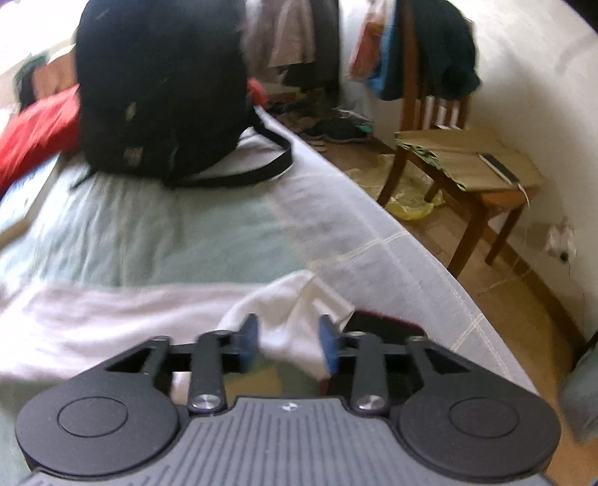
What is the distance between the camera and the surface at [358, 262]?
27.9 cm.
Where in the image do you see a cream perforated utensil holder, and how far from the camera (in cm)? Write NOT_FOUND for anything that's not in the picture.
NOT_FOUND
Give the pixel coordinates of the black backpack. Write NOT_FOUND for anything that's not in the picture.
[161, 94]
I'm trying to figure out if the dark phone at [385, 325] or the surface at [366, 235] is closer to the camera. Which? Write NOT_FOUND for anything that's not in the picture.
The dark phone at [385, 325].
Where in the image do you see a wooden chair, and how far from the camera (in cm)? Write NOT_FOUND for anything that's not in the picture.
[469, 242], 64.6 cm
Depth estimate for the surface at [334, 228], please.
31.1 cm.
